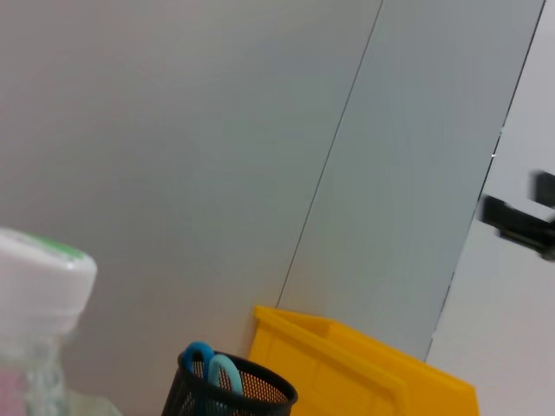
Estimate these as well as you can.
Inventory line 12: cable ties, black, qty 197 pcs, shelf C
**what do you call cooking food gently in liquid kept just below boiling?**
Simmering

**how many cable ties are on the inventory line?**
197 pcs

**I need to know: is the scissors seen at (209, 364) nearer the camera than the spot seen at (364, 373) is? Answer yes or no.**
Yes.

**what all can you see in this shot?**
A black mesh holder with blue looped handles in it, a yellow bin, a white-capped item, a blurry dark object at the right, and pale panels behind.

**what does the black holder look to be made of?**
Metal mesh

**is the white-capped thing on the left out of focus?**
Yes, it's blurry

